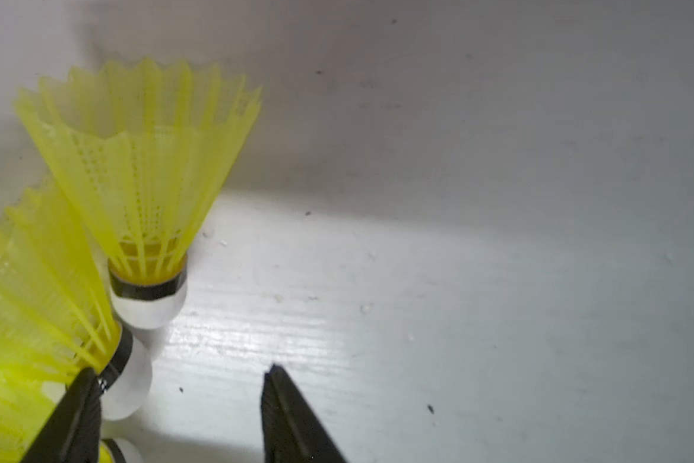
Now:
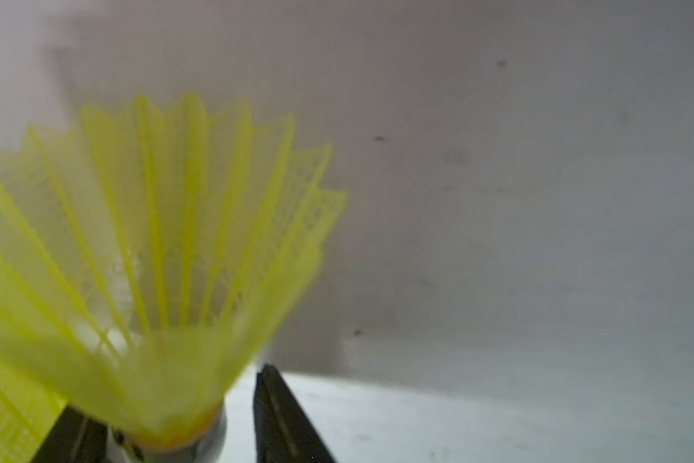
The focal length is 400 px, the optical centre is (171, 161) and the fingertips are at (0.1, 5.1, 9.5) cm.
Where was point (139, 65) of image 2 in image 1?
[150, 26]
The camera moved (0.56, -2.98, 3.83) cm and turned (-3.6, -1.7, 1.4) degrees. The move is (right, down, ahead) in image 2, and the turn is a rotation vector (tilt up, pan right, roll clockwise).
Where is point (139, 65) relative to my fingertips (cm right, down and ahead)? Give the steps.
Match in image 1: (150, 26)
Lens distortion: small, but non-square pixels can throw off triangulation
Depth ≈ 8.8 cm
Right of the camera = (x - centre x) · depth / focal length = (139 - 171) · 8.8 / 400 = -0.7 cm
Down from the camera = (y - centre y) · depth / focal length = (65 - 161) · 8.8 / 400 = -2.1 cm
From the fingertips = (right, down, depth) - fingertips = (-0.7, -2.1, 8.8) - (0.1, 5.1, 9.5) = (-0.8, -7.2, -0.7) cm
Between the fingers? no
